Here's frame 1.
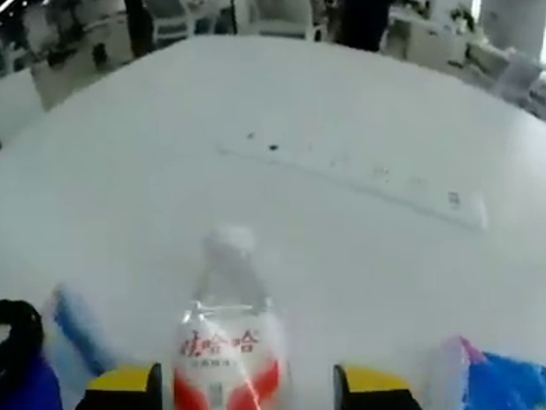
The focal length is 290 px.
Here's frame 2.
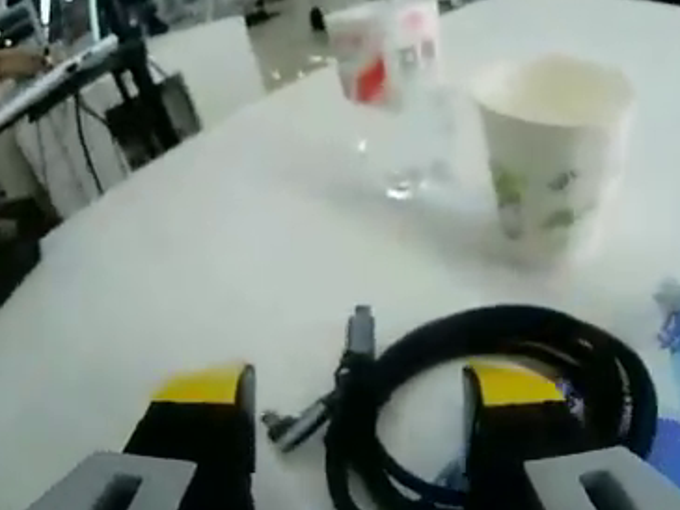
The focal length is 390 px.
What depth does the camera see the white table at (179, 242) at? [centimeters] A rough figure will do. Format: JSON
{"result_cm": 26}
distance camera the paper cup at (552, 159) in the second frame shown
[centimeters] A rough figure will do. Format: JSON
{"result_cm": 12}
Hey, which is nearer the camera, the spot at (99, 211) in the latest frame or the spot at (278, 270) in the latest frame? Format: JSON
{"result": "spot at (278, 270) in the latest frame"}
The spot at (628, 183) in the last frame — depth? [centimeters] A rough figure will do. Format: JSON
{"result_cm": 19}
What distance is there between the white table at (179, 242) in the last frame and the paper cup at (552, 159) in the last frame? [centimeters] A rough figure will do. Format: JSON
{"result_cm": 23}
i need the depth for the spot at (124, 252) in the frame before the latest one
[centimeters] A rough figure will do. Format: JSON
{"result_cm": 20}
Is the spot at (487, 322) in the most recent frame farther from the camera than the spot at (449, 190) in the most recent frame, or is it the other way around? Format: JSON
{"result": "spot at (449, 190) in the most recent frame"}
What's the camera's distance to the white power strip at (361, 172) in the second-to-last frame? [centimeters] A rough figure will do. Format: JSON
{"result_cm": 28}
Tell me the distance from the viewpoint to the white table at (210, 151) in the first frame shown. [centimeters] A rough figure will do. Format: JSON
{"result_cm": 30}
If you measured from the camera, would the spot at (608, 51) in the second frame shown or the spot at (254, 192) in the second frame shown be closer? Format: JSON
{"result": "spot at (254, 192) in the second frame shown"}
